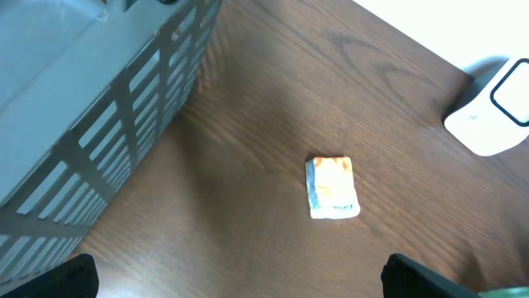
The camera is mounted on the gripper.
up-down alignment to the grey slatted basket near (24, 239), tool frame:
3cm down.
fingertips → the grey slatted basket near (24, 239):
12cm.
